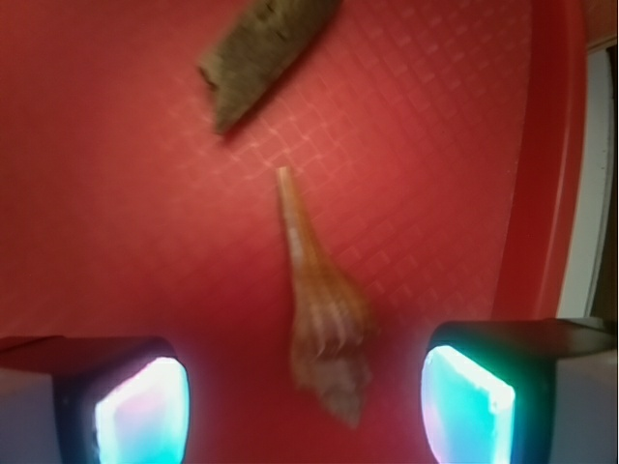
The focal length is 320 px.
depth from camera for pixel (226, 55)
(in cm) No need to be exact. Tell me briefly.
9 cm.

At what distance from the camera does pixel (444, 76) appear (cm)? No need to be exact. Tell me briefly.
That's 12 cm.

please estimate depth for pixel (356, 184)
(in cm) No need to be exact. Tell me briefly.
Its depth is about 12 cm.

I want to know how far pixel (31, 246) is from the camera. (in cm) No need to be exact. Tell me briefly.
Around 10 cm.

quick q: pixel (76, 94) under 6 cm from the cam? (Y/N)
N

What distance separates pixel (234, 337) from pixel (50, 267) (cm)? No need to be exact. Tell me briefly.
I get 7 cm.

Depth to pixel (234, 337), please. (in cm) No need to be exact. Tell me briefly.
Roughly 11 cm.

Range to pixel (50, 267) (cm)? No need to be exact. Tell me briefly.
10 cm from the camera.

